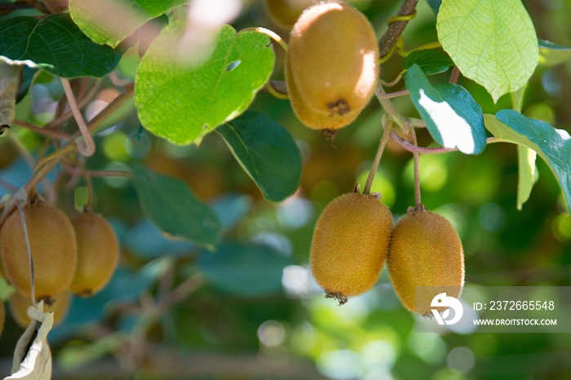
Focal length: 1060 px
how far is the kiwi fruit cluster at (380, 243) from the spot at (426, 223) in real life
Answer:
around 3.2 cm
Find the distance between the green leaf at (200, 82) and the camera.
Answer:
around 62.8 cm
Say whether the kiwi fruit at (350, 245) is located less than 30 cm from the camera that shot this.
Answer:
no
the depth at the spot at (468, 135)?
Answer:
around 60.2 cm
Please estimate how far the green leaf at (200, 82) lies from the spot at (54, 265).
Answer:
around 17.0 cm
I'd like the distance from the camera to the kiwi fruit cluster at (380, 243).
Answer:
around 66.0 cm
